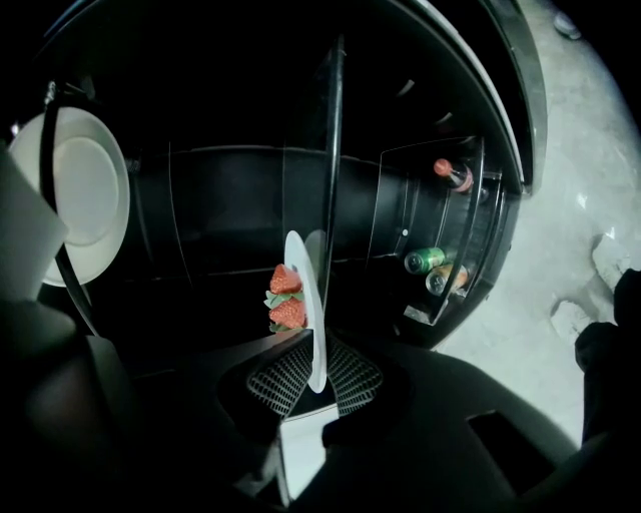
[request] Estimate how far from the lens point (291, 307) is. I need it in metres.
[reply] The range from the camera to point (291, 307) is 0.136 m.
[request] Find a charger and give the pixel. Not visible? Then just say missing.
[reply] missing
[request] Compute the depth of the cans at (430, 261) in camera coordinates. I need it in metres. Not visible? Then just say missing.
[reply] Seen from the camera, the cans at (430, 261) lies at a depth of 0.334 m.
